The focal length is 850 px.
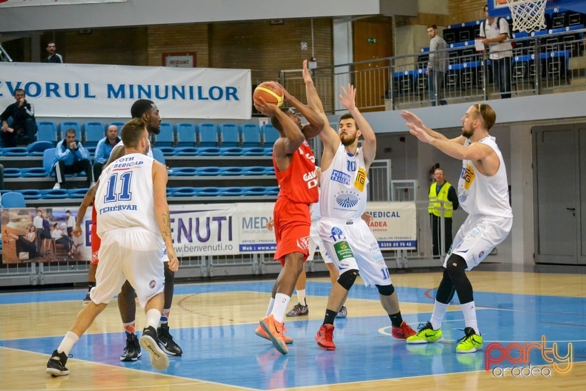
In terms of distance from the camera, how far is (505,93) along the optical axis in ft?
62.7

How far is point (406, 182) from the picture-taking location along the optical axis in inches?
826

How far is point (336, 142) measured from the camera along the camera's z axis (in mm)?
8547

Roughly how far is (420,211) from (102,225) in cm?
1280

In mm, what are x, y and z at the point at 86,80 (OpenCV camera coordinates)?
(-5037, -2790, 20734)

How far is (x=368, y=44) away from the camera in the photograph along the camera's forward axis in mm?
26031

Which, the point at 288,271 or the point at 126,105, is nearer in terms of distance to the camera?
the point at 288,271

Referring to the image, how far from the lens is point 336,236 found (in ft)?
27.6

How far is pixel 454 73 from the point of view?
68.2 feet

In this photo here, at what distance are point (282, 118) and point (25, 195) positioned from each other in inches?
452

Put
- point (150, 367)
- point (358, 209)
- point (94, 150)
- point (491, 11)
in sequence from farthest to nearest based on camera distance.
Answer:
point (94, 150), point (491, 11), point (358, 209), point (150, 367)

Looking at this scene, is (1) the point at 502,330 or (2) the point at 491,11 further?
(2) the point at 491,11

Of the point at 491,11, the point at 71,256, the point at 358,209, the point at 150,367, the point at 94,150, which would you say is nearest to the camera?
the point at 150,367

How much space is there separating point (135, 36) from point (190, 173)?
25.9 ft

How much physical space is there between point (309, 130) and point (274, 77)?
16804 millimetres

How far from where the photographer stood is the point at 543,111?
18.4 m

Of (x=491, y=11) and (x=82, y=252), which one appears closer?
(x=491, y=11)

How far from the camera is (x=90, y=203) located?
40.0 feet

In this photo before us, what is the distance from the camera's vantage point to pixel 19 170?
736 inches

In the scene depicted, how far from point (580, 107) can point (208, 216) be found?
8.06 metres

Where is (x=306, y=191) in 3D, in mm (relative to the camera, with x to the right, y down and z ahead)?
(127, -38, 8227)

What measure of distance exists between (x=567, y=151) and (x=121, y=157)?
15.8 metres

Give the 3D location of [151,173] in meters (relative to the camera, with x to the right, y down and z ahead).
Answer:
(-1.17, -0.18, 7.07)
